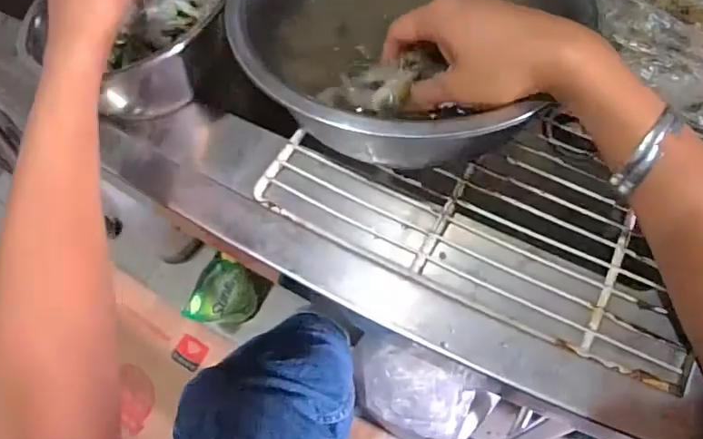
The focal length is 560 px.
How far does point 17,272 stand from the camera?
282 mm

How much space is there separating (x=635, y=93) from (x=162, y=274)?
1222 mm

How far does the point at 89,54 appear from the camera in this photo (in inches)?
13.17

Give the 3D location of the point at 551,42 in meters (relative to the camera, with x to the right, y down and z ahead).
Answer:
(0.117, -0.101, 0.299)

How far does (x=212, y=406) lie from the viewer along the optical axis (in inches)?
18.54

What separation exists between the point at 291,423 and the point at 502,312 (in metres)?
0.235

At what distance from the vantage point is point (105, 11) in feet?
1.113

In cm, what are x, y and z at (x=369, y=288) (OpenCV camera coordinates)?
(1.2, 4.8, 38.6)

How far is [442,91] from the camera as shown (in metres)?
0.365

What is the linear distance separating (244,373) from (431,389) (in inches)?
7.98

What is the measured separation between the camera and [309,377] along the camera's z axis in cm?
56.7

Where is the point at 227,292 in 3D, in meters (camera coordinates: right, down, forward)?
(-0.252, 0.152, 1.120)

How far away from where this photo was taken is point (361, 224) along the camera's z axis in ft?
1.386

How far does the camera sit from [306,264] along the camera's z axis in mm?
398

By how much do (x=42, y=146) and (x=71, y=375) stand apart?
142 millimetres

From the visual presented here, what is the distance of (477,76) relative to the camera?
0.337 metres
